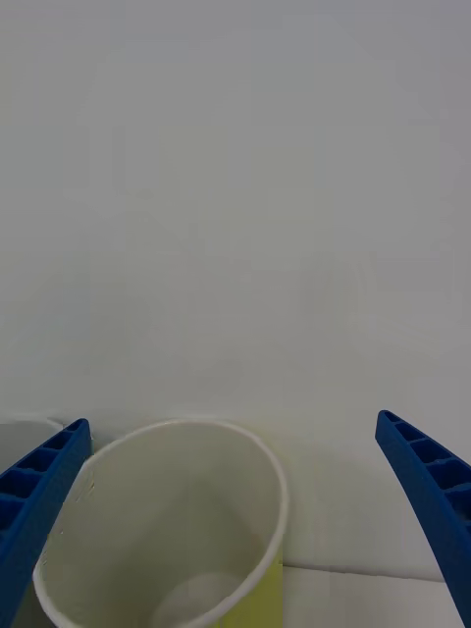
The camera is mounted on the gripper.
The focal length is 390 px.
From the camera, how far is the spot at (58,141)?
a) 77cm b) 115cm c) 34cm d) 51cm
c
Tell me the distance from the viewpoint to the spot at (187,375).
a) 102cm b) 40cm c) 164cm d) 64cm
b
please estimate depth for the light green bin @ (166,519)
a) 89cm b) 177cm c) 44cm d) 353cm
c
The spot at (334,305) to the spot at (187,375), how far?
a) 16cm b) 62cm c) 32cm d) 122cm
a
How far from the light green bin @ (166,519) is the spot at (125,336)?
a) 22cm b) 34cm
a
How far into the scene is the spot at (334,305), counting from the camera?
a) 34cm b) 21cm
a
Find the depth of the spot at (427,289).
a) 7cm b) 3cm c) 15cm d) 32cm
d
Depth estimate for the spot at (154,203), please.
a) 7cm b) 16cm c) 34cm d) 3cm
c
